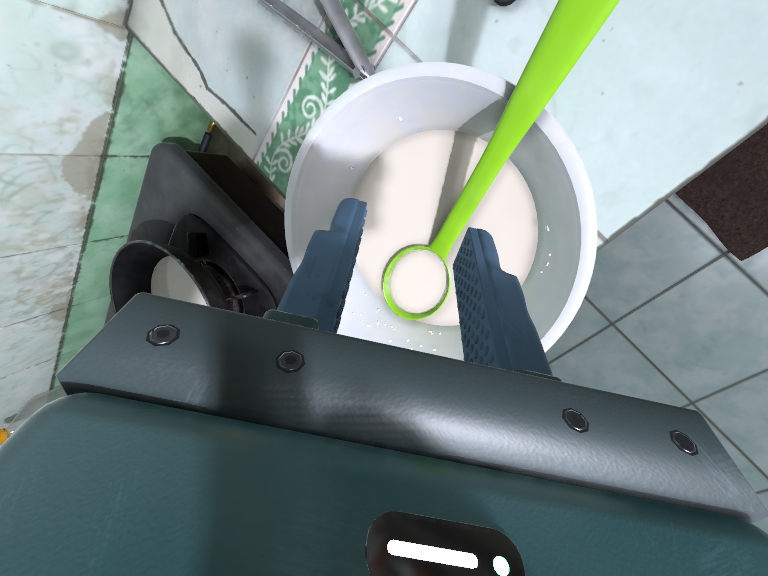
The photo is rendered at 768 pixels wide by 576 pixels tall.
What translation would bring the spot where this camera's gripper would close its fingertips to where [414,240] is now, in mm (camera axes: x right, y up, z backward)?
(15, 20, -169)

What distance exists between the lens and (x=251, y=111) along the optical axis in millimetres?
407

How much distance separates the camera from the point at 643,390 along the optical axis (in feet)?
3.470

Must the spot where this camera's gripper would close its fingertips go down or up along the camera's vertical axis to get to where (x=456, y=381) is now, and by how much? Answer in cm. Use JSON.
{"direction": "down", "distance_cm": 3.9}

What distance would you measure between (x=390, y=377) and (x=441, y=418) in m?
0.011

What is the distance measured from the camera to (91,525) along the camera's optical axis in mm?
38

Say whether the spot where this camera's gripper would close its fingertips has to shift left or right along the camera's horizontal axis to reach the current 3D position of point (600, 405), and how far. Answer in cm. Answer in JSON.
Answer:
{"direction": "right", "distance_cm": 2.9}

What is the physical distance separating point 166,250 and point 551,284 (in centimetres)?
45.0

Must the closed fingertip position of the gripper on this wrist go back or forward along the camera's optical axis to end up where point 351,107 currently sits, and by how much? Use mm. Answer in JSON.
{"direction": "forward", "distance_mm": 110}

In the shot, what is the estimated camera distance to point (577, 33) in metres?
0.170

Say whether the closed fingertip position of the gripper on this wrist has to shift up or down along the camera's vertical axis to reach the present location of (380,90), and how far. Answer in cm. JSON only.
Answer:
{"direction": "up", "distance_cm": 11.3}

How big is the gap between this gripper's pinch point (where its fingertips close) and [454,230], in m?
0.139

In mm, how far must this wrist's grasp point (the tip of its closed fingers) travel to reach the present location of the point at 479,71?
132

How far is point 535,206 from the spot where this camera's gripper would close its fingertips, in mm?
159

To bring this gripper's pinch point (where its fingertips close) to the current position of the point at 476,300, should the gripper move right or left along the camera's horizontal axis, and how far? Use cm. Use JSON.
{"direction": "right", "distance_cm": 1.8}

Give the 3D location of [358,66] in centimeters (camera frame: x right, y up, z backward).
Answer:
(-2.2, 19.4, -31.7)

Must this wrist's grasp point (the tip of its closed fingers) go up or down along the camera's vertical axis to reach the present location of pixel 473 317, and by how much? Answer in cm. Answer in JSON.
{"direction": "down", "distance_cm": 3.1}

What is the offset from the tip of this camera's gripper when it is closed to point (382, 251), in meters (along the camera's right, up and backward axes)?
(-0.013, 0.012, -0.187)

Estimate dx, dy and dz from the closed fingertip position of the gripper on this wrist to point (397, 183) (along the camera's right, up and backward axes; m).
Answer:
(0.000, 0.068, -0.161)

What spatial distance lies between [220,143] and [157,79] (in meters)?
0.155
